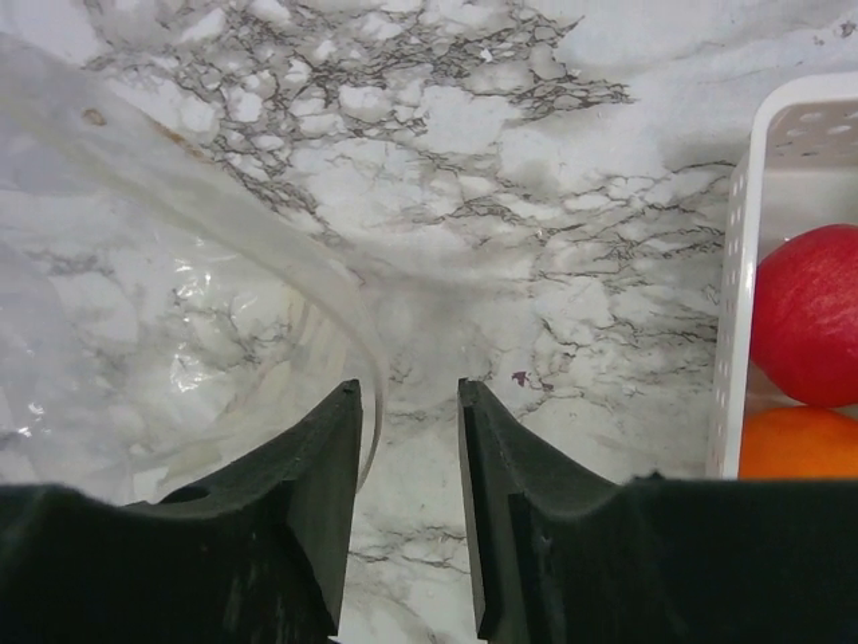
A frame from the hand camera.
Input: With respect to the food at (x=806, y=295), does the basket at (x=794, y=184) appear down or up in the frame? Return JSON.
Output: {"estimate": "up"}
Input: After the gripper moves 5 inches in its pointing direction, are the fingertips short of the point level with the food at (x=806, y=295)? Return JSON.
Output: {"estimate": false}
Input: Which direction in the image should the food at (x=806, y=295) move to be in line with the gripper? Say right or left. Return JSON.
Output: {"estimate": "left"}
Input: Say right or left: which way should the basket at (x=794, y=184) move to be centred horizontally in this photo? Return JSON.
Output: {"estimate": "left"}
